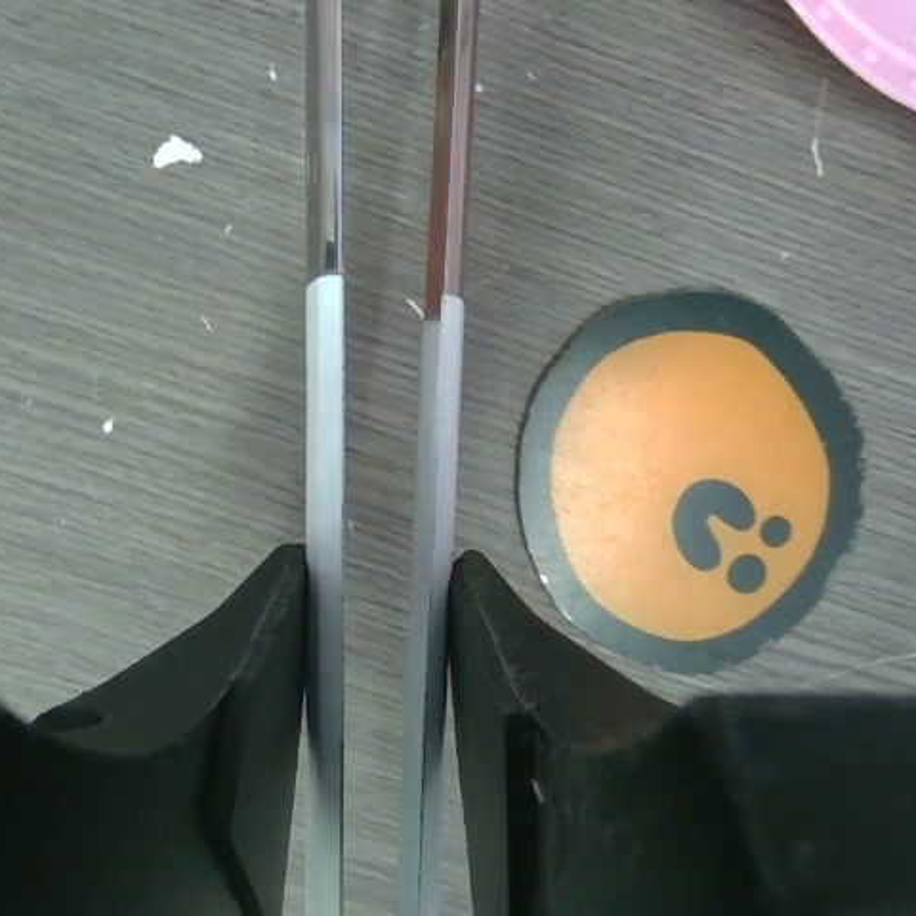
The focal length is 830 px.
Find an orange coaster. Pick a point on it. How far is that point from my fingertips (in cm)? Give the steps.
Where the fingertips would meet: pixel (375, 568), depth ≈ 14.9 cm
Orange coaster: pixel (691, 443), depth ≈ 19.3 cm
Forward = object depth - fingertip depth = 19.3 - 14.9 = 4.4 cm
Right of the fingertips ≈ 7.3 cm
Down from the fingertips ≈ -2.4 cm
Distance = √(forward² + right² + down²) = √(4.4² + 7.3² + (-2.4)²) = 8.9 cm
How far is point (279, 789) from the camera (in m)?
0.10
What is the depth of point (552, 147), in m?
0.18
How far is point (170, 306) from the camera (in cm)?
18.7
